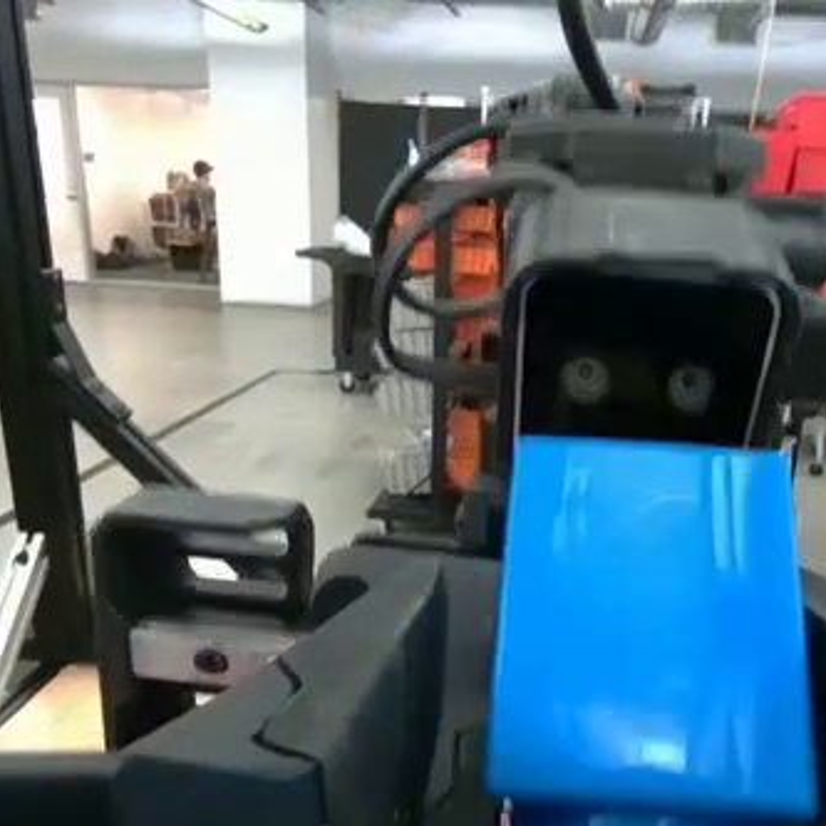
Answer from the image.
width (the blue block at (648, 673)) = 3.1 centimetres
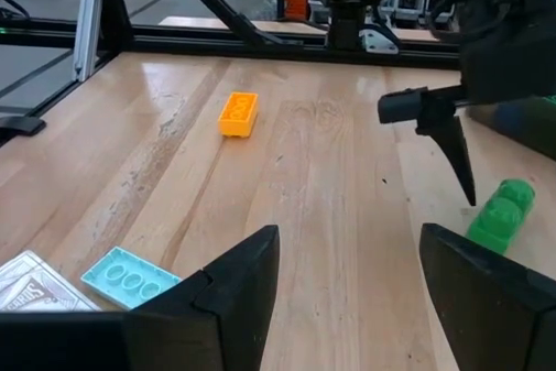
width (the orange block at (238, 115)) = 3.8 centimetres
